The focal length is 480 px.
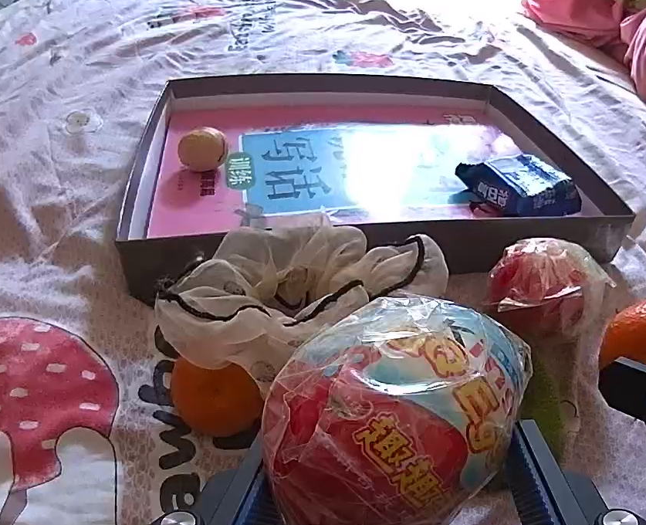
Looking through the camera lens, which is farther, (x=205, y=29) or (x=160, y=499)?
(x=205, y=29)

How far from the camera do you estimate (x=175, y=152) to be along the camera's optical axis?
33.3 cm

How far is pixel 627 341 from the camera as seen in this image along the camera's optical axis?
0.140 m

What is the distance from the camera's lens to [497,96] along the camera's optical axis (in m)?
0.416

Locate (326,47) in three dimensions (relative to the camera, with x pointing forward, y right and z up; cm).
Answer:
(53.3, -0.4, 25.8)

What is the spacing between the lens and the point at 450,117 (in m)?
0.411

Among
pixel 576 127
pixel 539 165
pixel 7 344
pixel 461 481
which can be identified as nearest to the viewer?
pixel 461 481

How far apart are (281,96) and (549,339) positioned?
307mm

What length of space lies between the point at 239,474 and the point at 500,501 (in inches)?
4.51

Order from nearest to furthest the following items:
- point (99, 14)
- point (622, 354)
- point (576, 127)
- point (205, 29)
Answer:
point (622, 354) → point (576, 127) → point (205, 29) → point (99, 14)

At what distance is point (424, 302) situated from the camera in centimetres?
10.8

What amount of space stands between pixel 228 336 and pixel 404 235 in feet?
0.368

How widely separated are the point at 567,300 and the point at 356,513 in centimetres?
14.6

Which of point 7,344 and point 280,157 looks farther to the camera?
point 280,157

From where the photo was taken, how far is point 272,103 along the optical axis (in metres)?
0.402

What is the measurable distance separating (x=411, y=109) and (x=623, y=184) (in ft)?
0.671

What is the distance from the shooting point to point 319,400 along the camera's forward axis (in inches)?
3.46

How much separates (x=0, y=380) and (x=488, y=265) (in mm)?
257

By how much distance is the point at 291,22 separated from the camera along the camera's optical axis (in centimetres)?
58.9

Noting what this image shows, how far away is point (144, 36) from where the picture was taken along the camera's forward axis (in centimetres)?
51.6

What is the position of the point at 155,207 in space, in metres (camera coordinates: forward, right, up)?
(0.280, -0.103, 0.035)

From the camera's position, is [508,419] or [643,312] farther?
[643,312]

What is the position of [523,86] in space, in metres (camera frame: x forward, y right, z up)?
(0.523, 0.238, 0.223)
